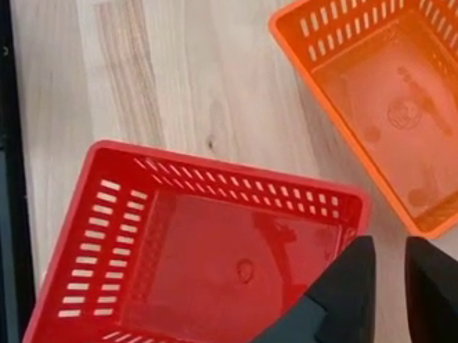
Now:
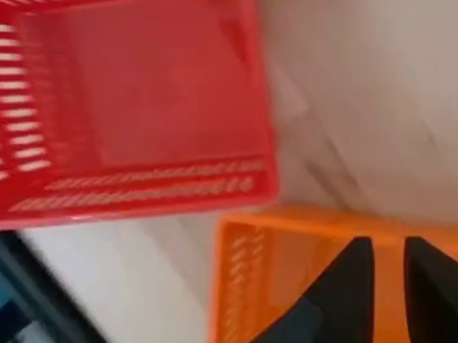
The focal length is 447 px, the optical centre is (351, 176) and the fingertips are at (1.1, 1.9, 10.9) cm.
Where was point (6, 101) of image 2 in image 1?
[115, 252]
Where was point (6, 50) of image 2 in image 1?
[135, 212]
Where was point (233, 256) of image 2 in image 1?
out of view
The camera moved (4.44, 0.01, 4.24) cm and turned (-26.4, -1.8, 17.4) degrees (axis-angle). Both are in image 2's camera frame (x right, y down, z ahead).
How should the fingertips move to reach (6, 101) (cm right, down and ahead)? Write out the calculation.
In image 1: (115, 252)
Lens distortion: small
Corrected for the turn = (115, 252) rotated by (26.4, 1.8, -17.4) degrees = (136, 111)
Parallax in x = 136 - 6 = 130 px
Pixels from centre = 136 - 351 = -215 px
Depth = (focal length * move right - pixels from centre * move ahead) / parallax = (447 * 4.44 - (-215) * 4.24) / 130 = (1984.68 - (-911.6)) / 130 = 2896.28 / 130 = 22.3 cm
Right of the camera ≈ -17.5 cm
Down from the camera ≈ -3.8 cm
Offset = (right, down, depth) - fingertips = (-17.5, -3.8, 22.3) - (1.1, 1.9, 10.9) = (-18.6, -5.7, 11.4) cm
Would closing now pinch that exact spot? no
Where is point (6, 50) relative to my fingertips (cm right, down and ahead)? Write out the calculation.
In image 1: (135, 212)
Lens distortion: small
Corrected for the turn = (135, 212) rotated by (26.4, 1.8, -17.4) degrees = (134, 67)
Parallax in x = 134 - 6 = 128 px
Pixels from centre = 134 - 351 = -217 px
Depth = (focal length * move right - pixels from centre * move ahead) / parallax = (447 * 4.44 - (-217) * 4.24) / 128 = (1984.68 - (-920.08)) / 128 = 2904.76 / 128 = 22.7 cm
Right of the camera ≈ -17.8 cm
Down from the camera ≈ -6.5 cm
Offset = (right, down, depth) - fingertips = (-17.8, -6.5, 22.7) - (1.1, 1.9, 10.9) = (-18.9, -8.4, 11.8) cm
Would closing now pinch that exact spot? no
